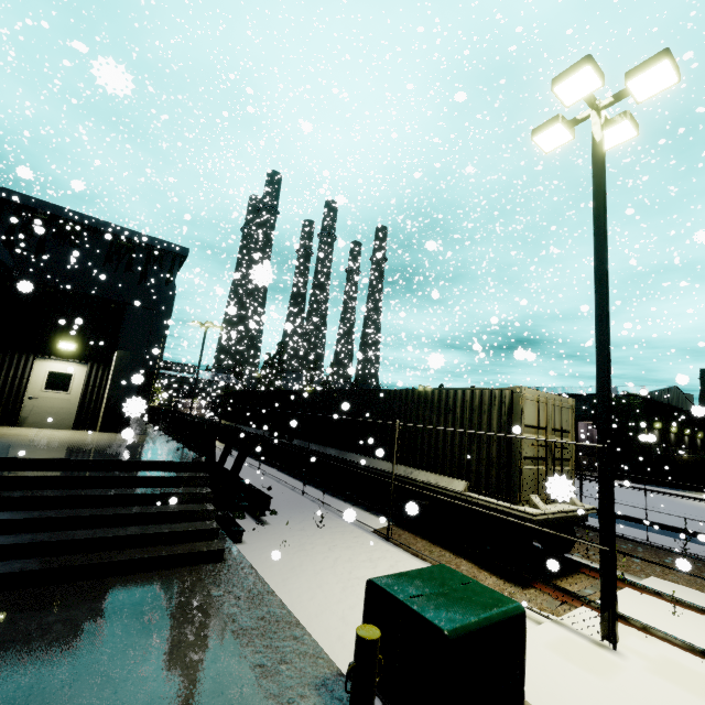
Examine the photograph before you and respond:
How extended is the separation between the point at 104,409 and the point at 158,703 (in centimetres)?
1226

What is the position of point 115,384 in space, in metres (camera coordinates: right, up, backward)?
(-9.10, -1.25, -13.52)

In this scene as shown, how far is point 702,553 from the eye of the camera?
1209cm

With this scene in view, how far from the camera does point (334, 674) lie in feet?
13.9

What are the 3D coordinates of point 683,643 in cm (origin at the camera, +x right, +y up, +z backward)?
(513, -452, -546)

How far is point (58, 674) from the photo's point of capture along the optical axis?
12.4 ft

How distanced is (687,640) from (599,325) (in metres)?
5.32

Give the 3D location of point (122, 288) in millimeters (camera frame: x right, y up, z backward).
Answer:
(-18264, 5124, -28031)

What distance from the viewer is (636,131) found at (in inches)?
299

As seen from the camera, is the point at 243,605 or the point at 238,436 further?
the point at 238,436

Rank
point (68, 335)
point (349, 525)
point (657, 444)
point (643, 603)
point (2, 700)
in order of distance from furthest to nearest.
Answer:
1. point (657, 444)
2. point (68, 335)
3. point (349, 525)
4. point (643, 603)
5. point (2, 700)

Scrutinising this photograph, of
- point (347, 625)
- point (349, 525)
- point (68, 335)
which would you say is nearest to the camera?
point (347, 625)

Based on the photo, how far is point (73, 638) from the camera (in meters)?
4.34

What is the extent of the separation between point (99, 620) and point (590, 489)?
30482 mm

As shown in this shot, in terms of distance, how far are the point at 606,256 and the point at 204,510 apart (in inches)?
380

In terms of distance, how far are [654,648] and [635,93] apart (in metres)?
9.68

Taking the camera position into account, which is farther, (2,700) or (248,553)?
(248,553)

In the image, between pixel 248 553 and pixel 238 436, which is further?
pixel 238 436

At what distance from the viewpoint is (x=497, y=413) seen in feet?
28.3

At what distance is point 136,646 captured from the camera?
14.2ft

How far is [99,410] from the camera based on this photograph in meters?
13.3

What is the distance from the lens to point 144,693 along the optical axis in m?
3.66

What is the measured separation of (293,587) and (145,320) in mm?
12143
